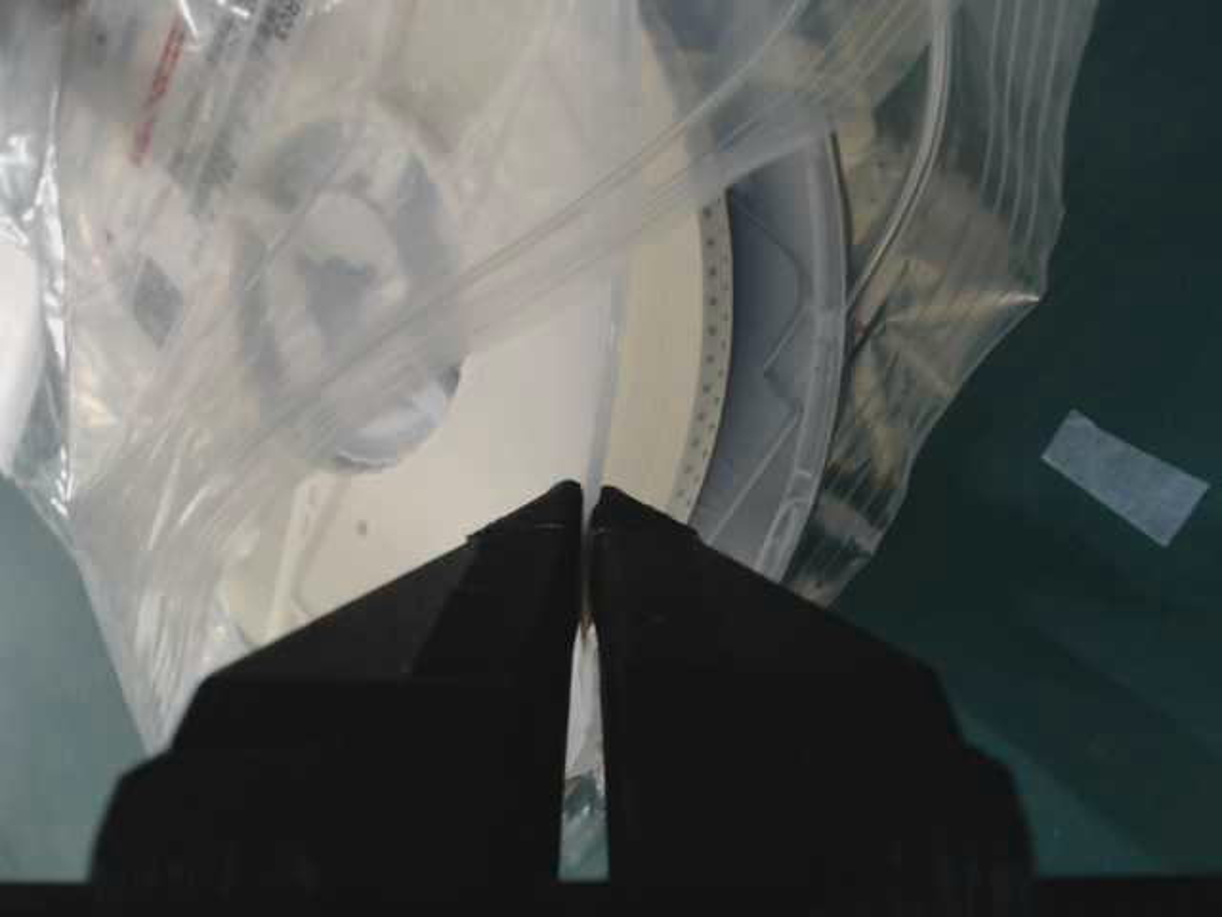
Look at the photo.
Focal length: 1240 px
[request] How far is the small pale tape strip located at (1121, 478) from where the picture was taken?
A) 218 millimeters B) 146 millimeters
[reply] B)
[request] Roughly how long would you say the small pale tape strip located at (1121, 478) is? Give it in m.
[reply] 0.018 meters
